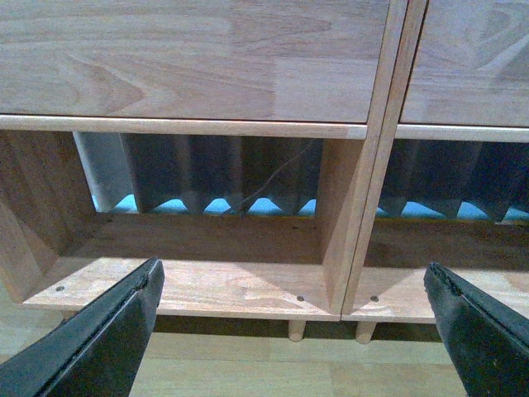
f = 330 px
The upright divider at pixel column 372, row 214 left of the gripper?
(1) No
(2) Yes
1
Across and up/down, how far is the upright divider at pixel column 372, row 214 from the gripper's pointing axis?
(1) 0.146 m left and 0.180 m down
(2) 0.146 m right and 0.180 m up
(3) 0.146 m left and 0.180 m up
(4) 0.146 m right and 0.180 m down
4
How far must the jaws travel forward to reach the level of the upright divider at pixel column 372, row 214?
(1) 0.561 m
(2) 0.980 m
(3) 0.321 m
3
